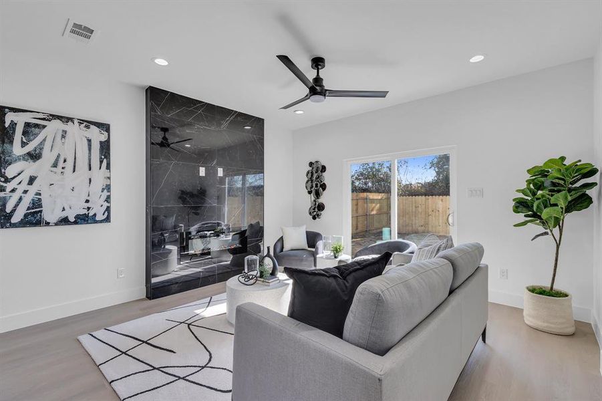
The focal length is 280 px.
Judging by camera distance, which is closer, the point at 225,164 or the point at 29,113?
the point at 29,113

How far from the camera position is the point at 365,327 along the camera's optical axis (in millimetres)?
1051

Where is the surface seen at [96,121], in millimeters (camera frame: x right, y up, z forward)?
(-2322, 892, 3174)

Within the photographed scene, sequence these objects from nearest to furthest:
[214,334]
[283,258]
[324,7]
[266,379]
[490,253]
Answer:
1. [266,379]
2. [324,7]
3. [214,334]
4. [490,253]
5. [283,258]

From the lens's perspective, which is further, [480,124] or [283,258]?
[283,258]

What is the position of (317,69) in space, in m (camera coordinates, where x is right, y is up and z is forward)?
(0.17, 1.33, 2.84)

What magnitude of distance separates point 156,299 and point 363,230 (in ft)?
10.5

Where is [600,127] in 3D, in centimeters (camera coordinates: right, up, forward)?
(262, 63, 244)

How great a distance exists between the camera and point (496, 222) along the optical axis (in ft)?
11.0

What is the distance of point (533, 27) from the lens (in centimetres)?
234

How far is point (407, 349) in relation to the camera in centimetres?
102

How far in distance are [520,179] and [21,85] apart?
532 centimetres

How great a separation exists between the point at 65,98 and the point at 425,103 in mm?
4352

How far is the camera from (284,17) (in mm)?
2193

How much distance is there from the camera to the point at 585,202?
250 centimetres

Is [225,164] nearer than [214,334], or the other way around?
[214,334]

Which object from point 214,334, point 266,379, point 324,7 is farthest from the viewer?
point 214,334

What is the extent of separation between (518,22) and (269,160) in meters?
3.81

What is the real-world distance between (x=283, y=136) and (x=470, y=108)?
124 inches

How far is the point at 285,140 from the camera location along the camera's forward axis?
5523mm

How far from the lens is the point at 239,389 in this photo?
55.2 inches

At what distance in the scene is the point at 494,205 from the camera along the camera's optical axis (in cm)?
335

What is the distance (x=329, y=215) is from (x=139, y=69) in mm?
3484
